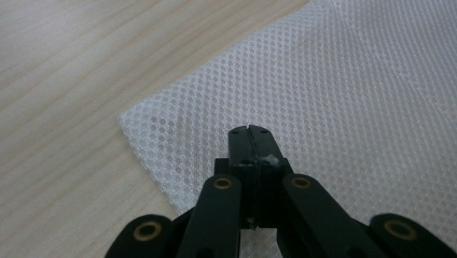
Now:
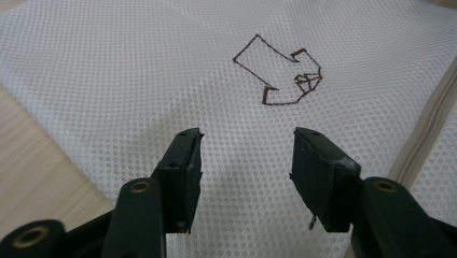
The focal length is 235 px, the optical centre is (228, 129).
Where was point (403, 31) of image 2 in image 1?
out of view
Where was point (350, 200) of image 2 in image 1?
on the gripper
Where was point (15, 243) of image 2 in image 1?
on the gripper
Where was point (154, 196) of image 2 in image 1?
on the gripper
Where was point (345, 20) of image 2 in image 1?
out of view
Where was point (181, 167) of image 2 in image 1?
on the gripper
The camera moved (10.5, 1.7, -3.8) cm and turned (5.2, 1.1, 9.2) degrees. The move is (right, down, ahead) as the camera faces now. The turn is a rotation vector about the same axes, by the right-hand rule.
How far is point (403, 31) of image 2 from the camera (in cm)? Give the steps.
Match in image 1: out of view, so can't triangulate
Estimated depth ~ 19.6 cm
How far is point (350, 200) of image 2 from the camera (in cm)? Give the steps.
Match in image 1: it moves with the camera, so can't triangulate
Estimated depth ~ 7.0 cm
